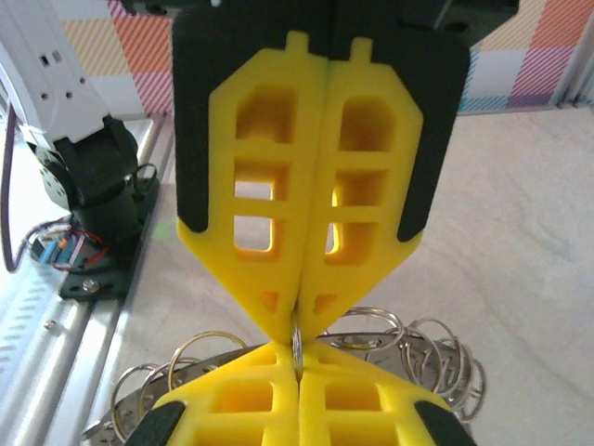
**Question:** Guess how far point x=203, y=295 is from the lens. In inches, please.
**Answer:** Around 14.8 in.

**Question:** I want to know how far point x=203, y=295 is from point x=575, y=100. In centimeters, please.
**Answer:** Looks like 77.5 cm.

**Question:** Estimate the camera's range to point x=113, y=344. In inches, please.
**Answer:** It's about 13.4 in away.

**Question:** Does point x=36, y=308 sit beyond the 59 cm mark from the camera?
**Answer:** No

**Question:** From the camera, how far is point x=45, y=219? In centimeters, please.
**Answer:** The camera is 47.2 cm from point x=45, y=219.

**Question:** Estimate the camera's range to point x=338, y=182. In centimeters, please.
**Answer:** It's 8.2 cm away.

